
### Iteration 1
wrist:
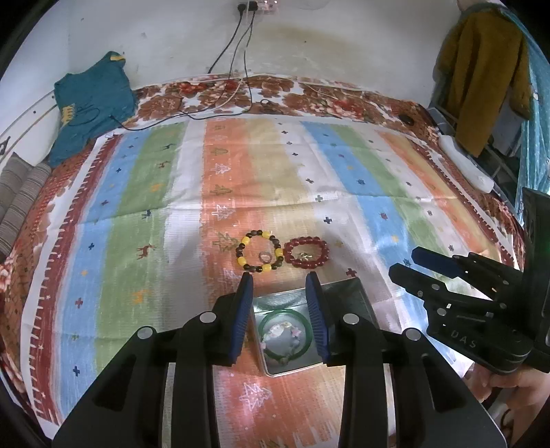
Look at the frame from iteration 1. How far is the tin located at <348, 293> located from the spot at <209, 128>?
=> roughly 56.1 cm

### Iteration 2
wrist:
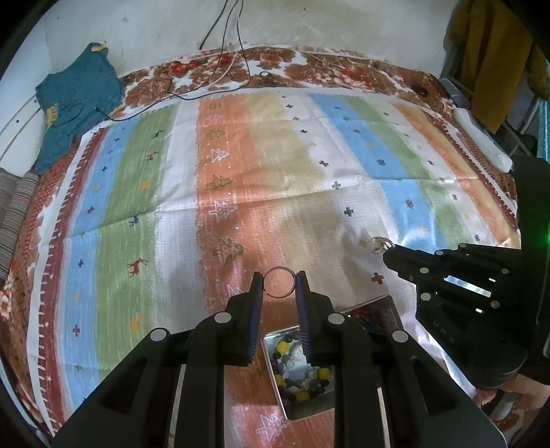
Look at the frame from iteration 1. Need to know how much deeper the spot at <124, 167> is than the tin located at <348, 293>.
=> roughly 14.8 cm
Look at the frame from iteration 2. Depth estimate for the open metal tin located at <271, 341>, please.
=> roughly 20.9 cm
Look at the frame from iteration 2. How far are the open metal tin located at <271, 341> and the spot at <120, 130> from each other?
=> roughly 61.9 cm
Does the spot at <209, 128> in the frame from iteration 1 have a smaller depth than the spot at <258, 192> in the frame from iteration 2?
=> nope
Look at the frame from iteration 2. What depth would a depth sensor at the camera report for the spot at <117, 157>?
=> roughly 35.7 cm
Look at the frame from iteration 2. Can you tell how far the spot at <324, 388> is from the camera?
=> roughly 18.2 cm
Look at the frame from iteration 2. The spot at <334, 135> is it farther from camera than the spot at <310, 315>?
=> yep
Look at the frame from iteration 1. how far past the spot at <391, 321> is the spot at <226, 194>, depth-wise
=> roughly 13.2 cm
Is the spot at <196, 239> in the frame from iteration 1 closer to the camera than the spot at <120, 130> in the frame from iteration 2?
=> yep
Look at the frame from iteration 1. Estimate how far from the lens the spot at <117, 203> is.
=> roughly 34.4 cm
